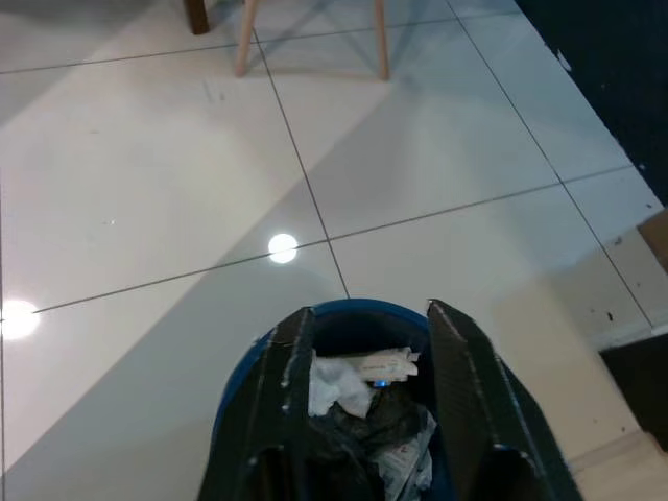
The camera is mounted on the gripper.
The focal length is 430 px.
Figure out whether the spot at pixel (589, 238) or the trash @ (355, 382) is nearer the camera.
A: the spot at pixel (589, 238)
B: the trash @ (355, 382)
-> B
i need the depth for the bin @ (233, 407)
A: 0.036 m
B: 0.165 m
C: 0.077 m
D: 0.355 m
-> C
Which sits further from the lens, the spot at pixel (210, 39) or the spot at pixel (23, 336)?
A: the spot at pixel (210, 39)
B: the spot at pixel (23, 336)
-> A
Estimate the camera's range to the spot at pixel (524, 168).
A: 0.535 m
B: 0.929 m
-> B
